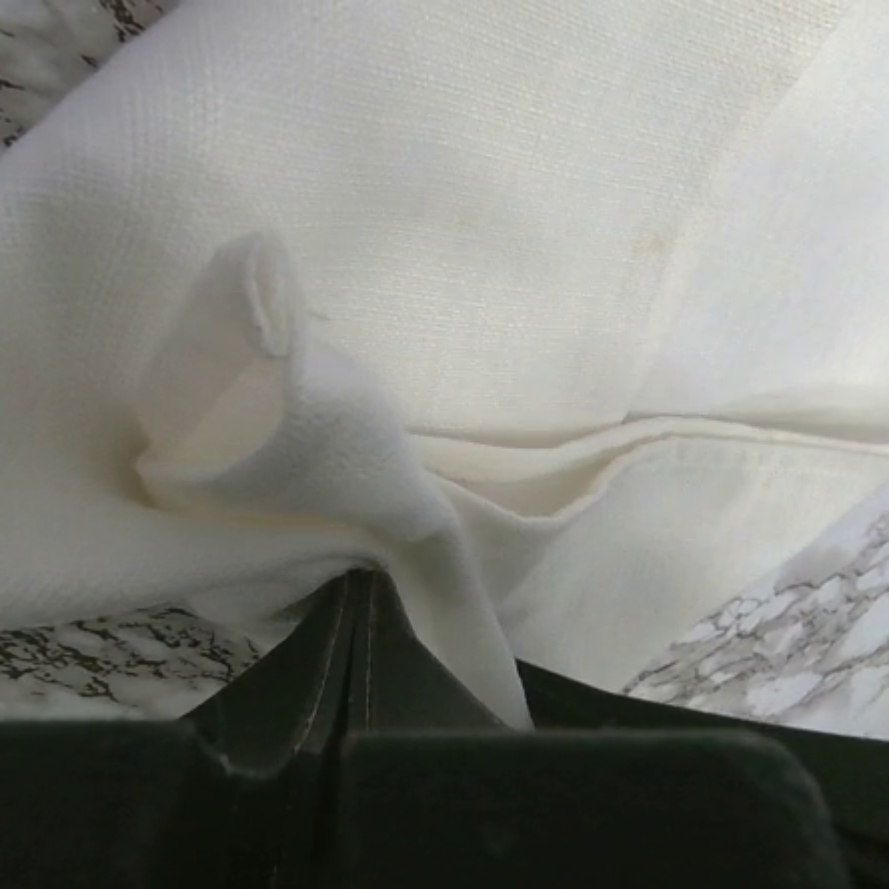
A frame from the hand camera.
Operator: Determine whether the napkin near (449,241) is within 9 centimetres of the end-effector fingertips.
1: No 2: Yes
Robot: 2
